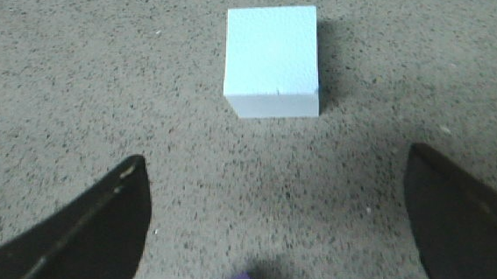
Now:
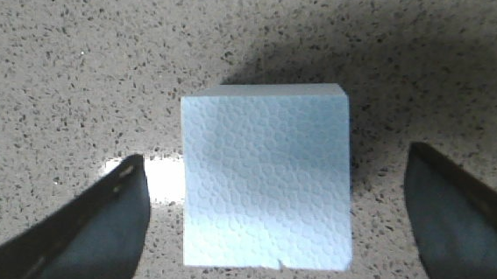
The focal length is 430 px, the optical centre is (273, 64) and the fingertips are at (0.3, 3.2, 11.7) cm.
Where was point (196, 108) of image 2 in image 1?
[235, 14]
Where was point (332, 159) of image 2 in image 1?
[307, 36]
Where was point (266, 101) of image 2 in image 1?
[272, 9]
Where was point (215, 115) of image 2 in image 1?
[245, 17]
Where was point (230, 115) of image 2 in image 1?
[253, 16]
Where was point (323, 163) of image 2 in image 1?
[302, 38]
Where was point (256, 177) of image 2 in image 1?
[266, 45]
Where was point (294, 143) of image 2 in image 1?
[287, 29]
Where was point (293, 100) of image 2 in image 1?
[287, 8]
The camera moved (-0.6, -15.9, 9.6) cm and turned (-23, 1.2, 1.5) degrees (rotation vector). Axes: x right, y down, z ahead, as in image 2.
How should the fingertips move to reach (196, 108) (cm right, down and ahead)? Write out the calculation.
In image 1: (235, 14)
Lens distortion: small
With the camera's turn undone = (235, 14) rotated by (23, -1.2, -1.5) degrees = (216, -180)
Disparity in y = -180 - 108 = -288 px
Pixels from centre = -180 - 64 = -244 px
Depth = (focal length · move down - pixels from centre · move ahead) / disparity = (430 · (-15.9) - (-244) · 9.6) / (-288) = (-6837 - (-2342.4)) / (-288) = -4494.6 / (-288) = 15.6 cm
Right of the camera = (x - centre x) · depth / focal length = (196 - 273) · 15.6 / 430 = -2.8 cm
Down from the camera = (y - centre y) · depth / focal length = (108 - 64) · 15.6 / 430 = 1.6 cm
Offset = (right, down, depth) - fingertips = (-2.8, 1.6, 15.6) - (0.3, 3.2, 11.7) = (-3.1, -1.6, 3.9) cm
Is that point where the fingertips would close? no
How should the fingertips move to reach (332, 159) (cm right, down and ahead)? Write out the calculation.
In image 1: (307, 36)
Lens distortion: small
With the camera's turn undone = (307, 36) rotated by (23, -1.2, -1.5) degrees = (298, -153)
Disparity in y = -153 - 159 = -312 px
Pixels from centre = -153 - 64 = -217 px
Depth = (focal length · move down - pixels from centre · move ahead) / disparity = (430 · (-15.9) - (-217) · 9.6) / (-312) = (-6837 - (-2083.2)) / (-312) = -4753.8 / (-312) = 15.2 cm
Right of the camera = (x - centre x) · depth / focal length = (332 - 273) · 15.2 / 430 = 2.1 cm
Down from the camera = (y - centre y) · depth / focal length = (159 - 64) · 15.2 / 430 = 3.4 cm
Offset = (right, down, depth) - fingertips = (2.1, 3.4, 15.2) - (0.3, 3.2, 11.7) = (1.8, 0.2, 3.5) cm
Is that point where the fingertips would close? no
